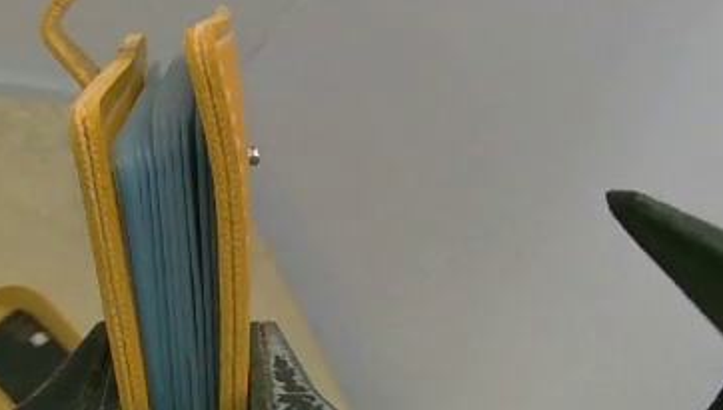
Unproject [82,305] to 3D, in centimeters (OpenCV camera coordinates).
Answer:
(-25.9, 9.3, 77.1)

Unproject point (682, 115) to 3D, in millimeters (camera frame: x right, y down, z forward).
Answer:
(269, -77, 774)

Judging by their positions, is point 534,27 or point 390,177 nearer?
point 534,27

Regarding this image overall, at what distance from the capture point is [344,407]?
95.2 cm

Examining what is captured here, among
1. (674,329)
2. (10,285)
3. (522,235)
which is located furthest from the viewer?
(522,235)

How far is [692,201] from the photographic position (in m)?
0.774

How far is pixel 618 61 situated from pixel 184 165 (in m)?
0.758

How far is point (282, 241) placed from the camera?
1.032m

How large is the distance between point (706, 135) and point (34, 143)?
0.629 meters

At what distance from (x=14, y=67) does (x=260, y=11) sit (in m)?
0.301

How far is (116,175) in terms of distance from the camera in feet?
0.322

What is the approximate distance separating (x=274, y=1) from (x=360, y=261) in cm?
32.6

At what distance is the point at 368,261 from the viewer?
956 millimetres

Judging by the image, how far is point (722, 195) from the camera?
75.9 cm

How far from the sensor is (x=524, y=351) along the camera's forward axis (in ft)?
2.780

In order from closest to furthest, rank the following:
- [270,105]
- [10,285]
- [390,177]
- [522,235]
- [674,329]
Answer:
[10,285] → [674,329] → [522,235] → [390,177] → [270,105]

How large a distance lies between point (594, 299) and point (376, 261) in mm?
241

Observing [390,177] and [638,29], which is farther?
[390,177]

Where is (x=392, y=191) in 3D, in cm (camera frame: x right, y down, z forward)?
(3.0, -1.5, 94.4)

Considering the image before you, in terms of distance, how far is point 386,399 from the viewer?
93.5 centimetres

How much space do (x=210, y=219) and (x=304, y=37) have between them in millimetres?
954

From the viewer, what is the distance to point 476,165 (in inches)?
34.79

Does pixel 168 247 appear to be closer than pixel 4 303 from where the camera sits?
Yes
